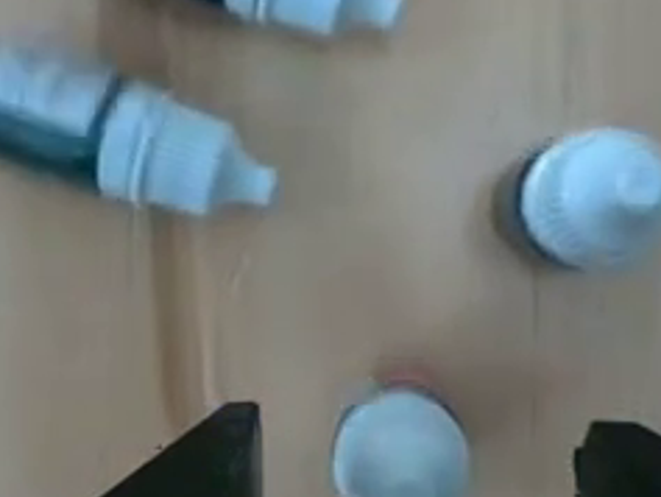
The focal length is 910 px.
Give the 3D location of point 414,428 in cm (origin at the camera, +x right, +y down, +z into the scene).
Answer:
(1.1, 2.3, 11.5)

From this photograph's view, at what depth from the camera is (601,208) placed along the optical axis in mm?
104

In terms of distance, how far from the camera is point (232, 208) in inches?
5.83

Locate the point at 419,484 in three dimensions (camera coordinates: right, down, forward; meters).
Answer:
(0.011, 0.028, 0.107)

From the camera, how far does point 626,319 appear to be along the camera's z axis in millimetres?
146

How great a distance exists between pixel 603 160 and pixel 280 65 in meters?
0.063

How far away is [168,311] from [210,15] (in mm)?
48

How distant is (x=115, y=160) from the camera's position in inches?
5.20

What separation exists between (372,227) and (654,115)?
0.049m

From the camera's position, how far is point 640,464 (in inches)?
3.46

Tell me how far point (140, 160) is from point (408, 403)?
0.052m

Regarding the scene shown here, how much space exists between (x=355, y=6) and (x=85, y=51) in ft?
0.150

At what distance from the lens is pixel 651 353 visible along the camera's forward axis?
0.478 ft

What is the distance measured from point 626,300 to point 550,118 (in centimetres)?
3.2

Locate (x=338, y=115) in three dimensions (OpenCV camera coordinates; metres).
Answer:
(0.001, -0.021, 0.148)

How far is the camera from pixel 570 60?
14.7 cm

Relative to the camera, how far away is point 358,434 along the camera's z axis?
0.381 feet

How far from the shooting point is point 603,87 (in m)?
0.147
